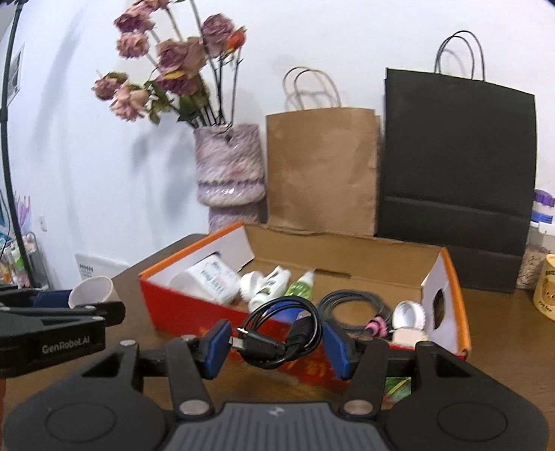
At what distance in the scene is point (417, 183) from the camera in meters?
0.377

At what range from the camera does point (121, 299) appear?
1.227ft

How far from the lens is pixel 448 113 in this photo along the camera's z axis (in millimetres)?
332

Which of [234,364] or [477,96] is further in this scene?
[477,96]

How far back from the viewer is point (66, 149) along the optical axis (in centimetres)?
86.3

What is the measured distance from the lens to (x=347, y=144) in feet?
1.476

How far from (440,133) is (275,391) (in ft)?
1.301

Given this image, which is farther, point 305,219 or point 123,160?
point 123,160

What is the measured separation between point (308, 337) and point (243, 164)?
396mm

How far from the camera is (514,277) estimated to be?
1.080 ft

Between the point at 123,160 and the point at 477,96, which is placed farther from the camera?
the point at 123,160

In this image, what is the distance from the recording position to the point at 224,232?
0.436m

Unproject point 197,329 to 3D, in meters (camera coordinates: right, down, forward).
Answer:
(-0.083, 0.106, 0.265)

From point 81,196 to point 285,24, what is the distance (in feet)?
3.037

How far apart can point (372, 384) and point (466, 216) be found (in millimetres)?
396

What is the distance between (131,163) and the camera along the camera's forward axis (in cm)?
74.0

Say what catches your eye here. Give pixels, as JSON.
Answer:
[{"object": "coiled black cable", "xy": [279, 336]}]

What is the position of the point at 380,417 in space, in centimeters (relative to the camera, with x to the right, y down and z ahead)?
(2.4, 4.3, 4.9)
